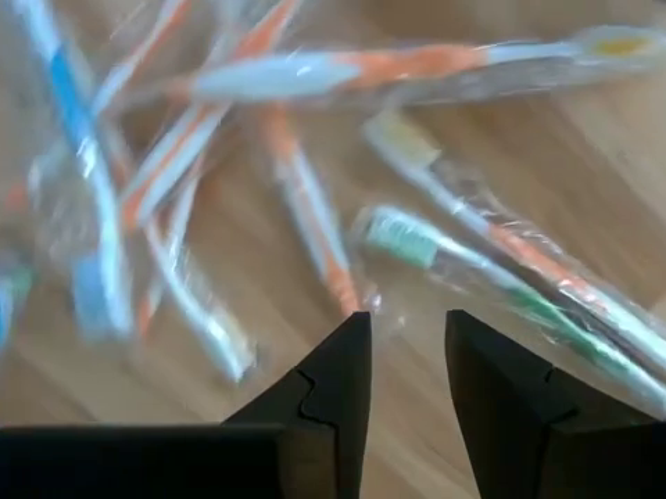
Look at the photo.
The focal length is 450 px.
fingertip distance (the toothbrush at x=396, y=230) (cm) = 8
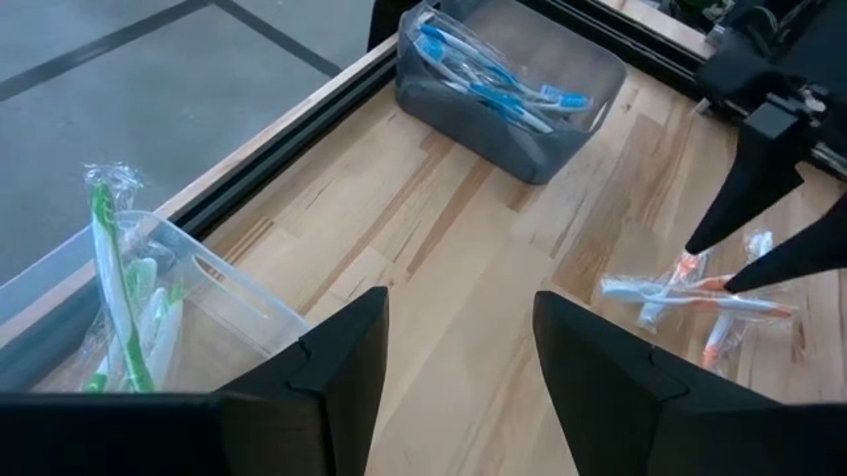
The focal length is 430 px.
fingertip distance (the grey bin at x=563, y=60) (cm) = 41
